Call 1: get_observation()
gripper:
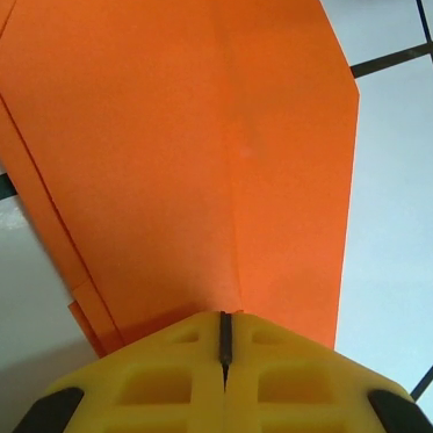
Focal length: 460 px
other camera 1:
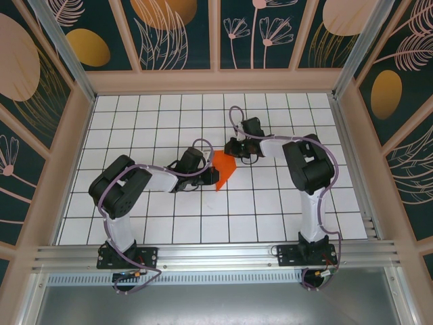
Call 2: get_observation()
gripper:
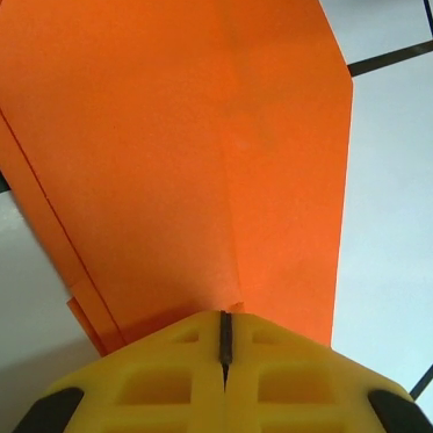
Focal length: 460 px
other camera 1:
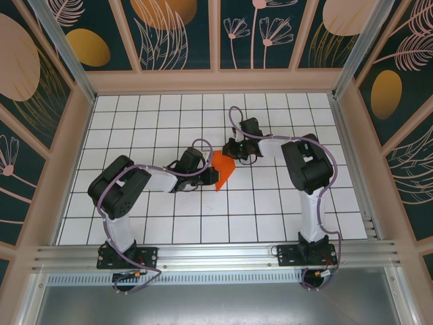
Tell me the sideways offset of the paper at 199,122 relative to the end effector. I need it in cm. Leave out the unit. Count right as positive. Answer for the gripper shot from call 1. -0.6
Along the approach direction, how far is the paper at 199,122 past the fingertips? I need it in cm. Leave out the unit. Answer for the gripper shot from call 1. 2.7
